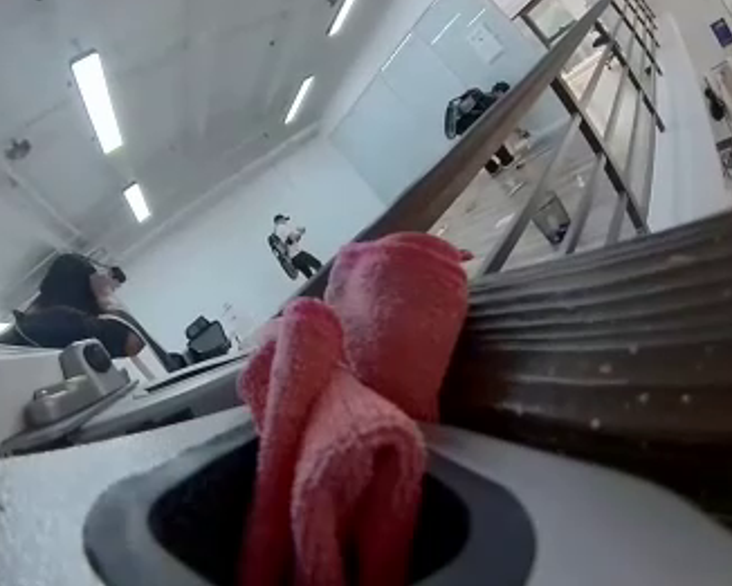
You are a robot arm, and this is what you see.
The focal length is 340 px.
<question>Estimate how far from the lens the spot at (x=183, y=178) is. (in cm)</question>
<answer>482.4</answer>
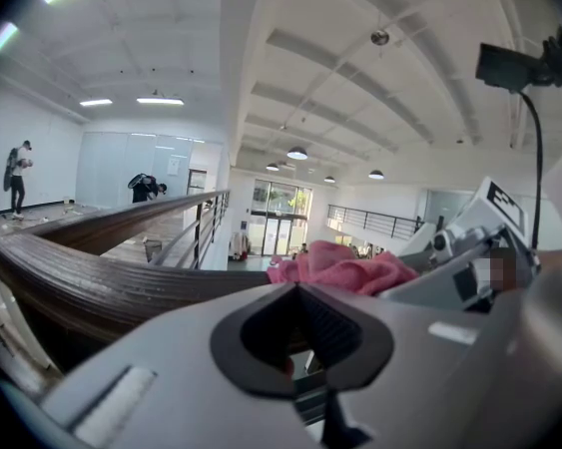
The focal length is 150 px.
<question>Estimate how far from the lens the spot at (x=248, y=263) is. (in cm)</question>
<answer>739.8</answer>
